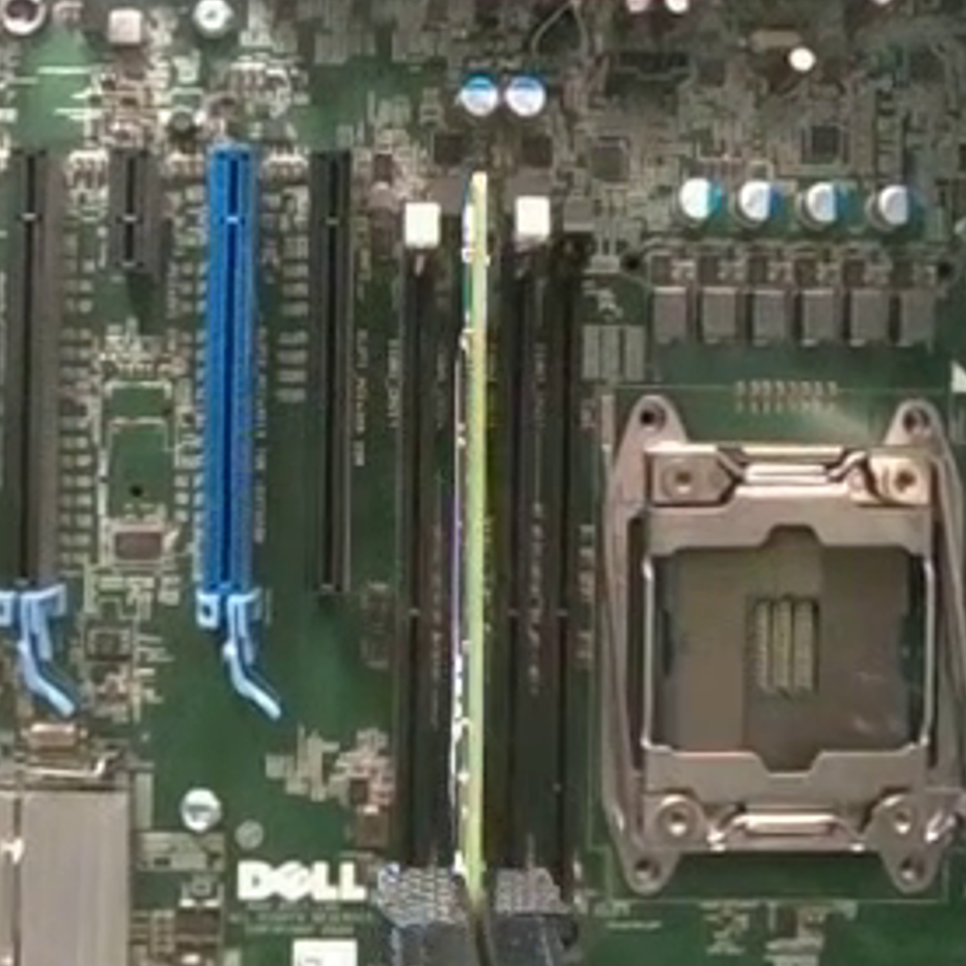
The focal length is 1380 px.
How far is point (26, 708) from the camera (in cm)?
28.9
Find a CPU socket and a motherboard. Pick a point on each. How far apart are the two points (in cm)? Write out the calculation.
CPU socket: pixel (782, 715), depth ≈ 29.0 cm
Motherboard: pixel (309, 425), depth ≈ 28.8 cm
Gap in the image plane ≈ 11.7 cm
Depth gap = 29.0 - 28.8 = 0.2 cm
Straight-line distance = sqrt(gap in the image plane^2 + depth gap^2) = sqrt(11.7^2 + 0.2^2) = 11.7 cm
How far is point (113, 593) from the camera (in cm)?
29.0
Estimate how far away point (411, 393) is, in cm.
29.1
